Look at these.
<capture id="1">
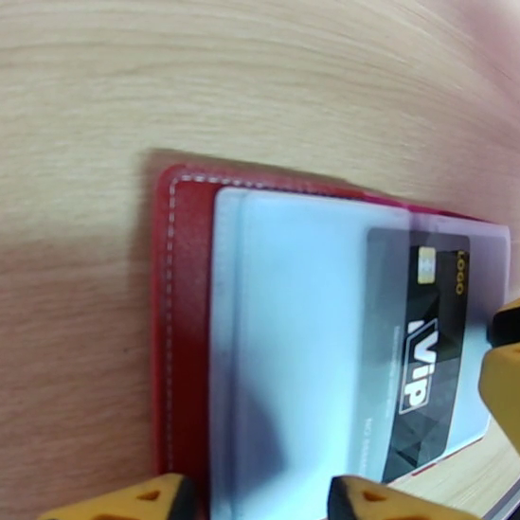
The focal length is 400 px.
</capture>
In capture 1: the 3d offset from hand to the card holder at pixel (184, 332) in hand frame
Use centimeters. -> 1.7 cm left; 3.9 cm up; 1.4 cm forward
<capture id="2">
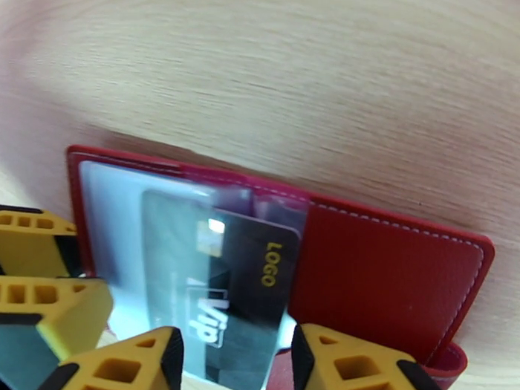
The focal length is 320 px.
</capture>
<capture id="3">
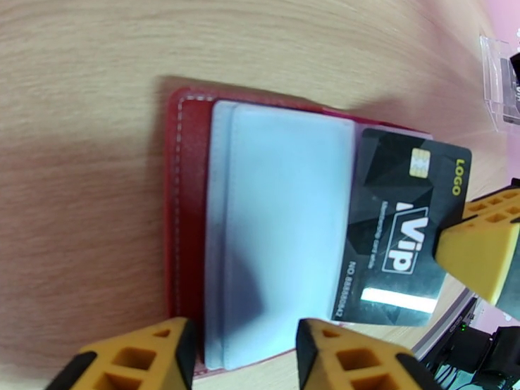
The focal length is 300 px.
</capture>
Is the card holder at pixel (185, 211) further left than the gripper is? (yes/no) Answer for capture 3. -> yes
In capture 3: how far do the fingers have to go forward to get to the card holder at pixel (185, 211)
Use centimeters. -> 1.4 cm
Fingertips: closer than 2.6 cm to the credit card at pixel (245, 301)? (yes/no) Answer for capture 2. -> yes
